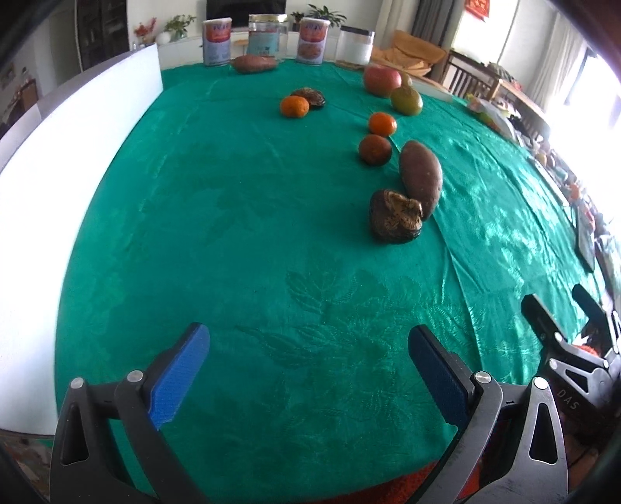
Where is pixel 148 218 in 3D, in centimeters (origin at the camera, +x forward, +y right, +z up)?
(15.0, -12.0, 2.9)

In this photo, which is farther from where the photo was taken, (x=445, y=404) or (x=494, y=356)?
(x=494, y=356)

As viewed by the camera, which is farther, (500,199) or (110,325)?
(500,199)

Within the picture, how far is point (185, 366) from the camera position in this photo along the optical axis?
0.08m

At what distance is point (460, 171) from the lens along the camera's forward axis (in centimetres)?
24.5

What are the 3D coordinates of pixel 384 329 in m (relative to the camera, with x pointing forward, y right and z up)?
(0.131, 0.045, -0.042)

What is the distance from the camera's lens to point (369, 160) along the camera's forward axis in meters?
0.20

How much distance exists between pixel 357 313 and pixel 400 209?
0.07 m

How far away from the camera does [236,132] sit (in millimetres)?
219

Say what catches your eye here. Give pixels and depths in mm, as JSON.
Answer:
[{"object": "long sweet potato", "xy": [420, 178], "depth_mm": 172}, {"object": "red apple", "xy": [381, 80], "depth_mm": 306}, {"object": "green round fruit", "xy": [406, 101], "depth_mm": 285}, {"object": "dark wrinkled fruit", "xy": [395, 217], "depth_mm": 149}]

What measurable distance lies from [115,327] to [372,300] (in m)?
0.16

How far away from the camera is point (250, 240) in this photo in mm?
152

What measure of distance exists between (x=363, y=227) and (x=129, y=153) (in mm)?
253

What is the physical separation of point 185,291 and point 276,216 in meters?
0.08

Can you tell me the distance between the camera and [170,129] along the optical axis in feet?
0.71

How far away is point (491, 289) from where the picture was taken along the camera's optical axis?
15.5 cm

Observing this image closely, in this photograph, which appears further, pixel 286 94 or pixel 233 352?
pixel 286 94

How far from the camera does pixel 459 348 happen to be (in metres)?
0.13
